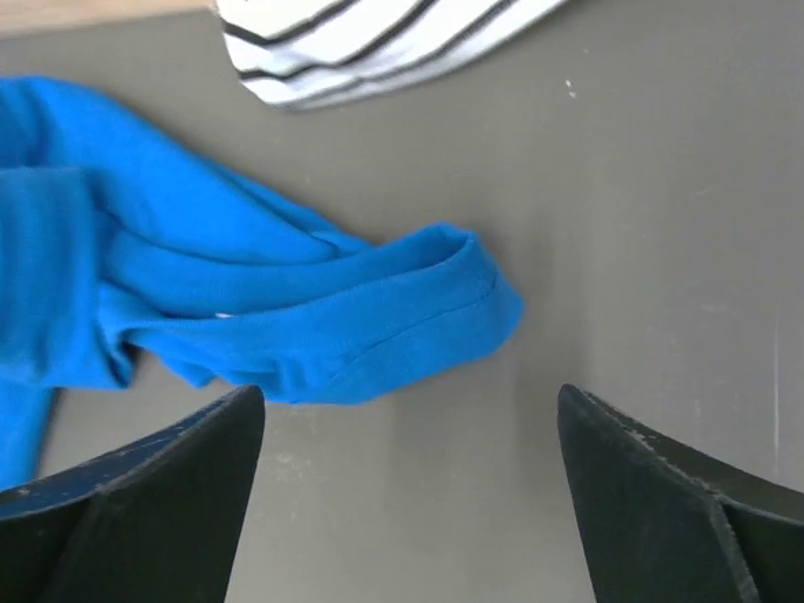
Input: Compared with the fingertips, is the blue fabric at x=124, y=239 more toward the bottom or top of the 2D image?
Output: top
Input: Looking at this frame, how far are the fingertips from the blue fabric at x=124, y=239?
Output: 17.4 cm
